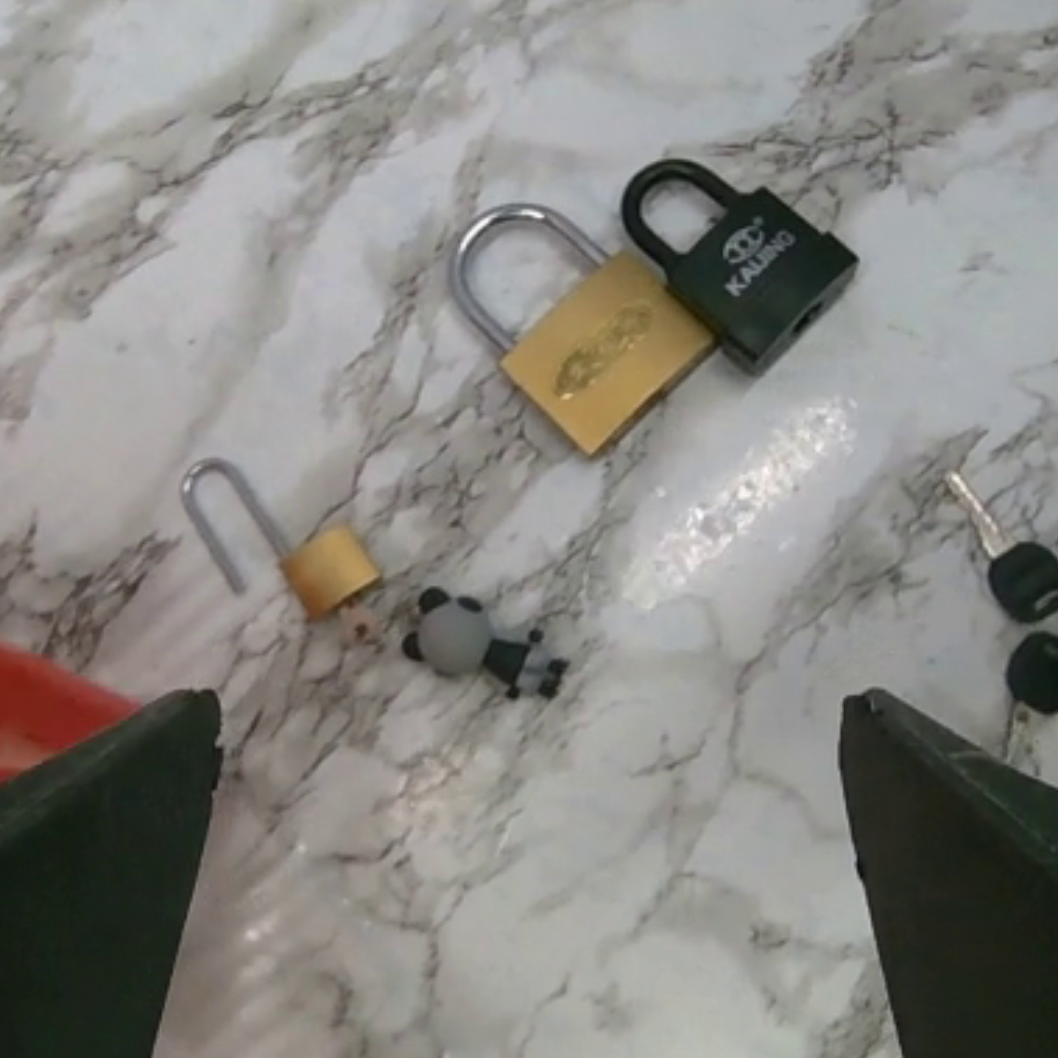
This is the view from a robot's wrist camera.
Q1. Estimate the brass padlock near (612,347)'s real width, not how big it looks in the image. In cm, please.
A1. Best guess: 6.4 centimetres.

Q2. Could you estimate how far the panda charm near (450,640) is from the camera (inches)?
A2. About 15.1 inches from the camera.

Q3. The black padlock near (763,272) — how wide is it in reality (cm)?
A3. I'd put it at 5.4 centimetres.

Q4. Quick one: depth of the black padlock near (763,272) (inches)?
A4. Its depth is about 15.6 inches.

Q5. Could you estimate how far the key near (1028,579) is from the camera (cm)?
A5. Roughly 39.7 centimetres.

